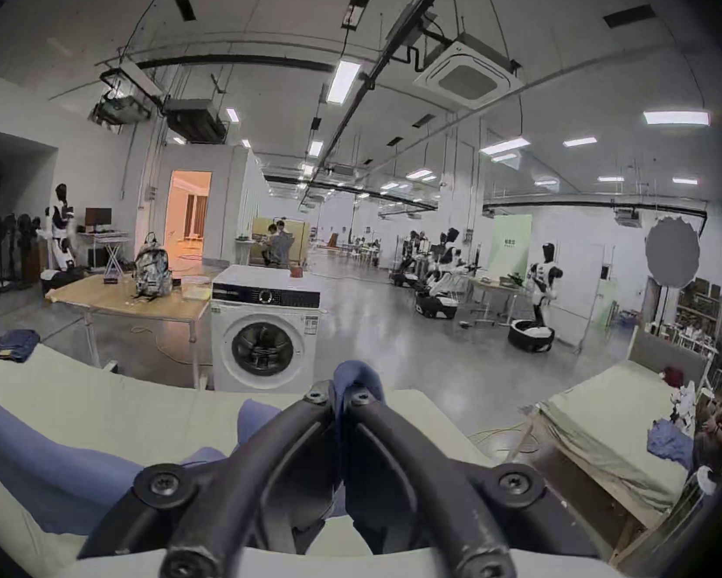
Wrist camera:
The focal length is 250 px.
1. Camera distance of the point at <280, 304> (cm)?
Depth: 124.9 cm.
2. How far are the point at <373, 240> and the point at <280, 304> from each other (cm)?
I get 666.7 cm.
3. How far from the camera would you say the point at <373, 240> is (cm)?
Around 767.2 cm.
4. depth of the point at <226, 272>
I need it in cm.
Approximately 136.9 cm.
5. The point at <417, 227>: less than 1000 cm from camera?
Yes
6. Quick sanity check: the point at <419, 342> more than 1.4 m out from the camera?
Yes
